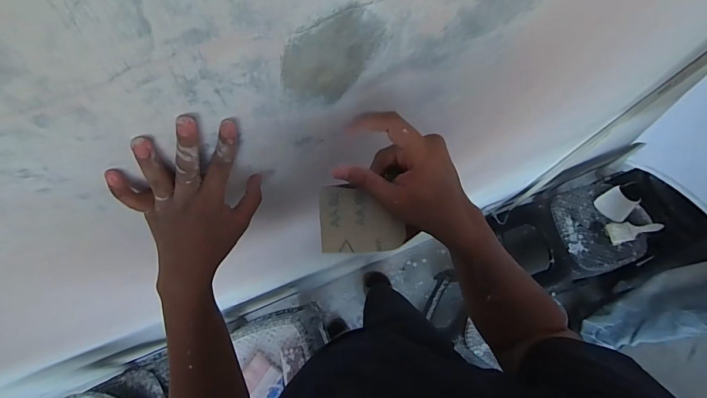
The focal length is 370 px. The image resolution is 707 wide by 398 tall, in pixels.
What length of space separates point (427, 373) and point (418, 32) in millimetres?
693

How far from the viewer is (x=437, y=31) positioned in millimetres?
309

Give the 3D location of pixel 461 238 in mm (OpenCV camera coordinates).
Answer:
(99, 36, 340)

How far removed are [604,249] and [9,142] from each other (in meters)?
1.44

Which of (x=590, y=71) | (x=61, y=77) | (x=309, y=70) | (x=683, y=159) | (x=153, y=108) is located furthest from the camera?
(x=683, y=159)

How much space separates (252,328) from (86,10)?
1.03 metres

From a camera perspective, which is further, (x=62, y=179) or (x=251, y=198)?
(x=251, y=198)

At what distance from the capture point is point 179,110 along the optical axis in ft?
0.88

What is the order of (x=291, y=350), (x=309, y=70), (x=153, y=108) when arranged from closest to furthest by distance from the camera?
(x=153, y=108), (x=309, y=70), (x=291, y=350)

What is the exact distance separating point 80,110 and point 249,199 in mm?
182

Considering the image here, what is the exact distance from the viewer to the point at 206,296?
38.2 cm

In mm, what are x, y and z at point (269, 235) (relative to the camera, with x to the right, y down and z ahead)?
(-257, 111, 1136)

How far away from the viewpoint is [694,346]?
158.3 cm

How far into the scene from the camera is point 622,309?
4.240 feet

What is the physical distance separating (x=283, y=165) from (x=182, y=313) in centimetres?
18.5

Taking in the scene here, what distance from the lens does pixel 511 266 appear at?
37.8cm

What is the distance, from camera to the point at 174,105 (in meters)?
0.26

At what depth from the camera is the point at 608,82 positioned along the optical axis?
0.69 m

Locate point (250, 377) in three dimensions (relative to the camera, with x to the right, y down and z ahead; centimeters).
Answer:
(-28.0, 48.5, 100.5)

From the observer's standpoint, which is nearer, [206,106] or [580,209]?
[206,106]

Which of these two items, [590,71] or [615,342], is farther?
[615,342]

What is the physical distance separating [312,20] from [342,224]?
183 mm

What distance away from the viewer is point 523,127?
81.5cm
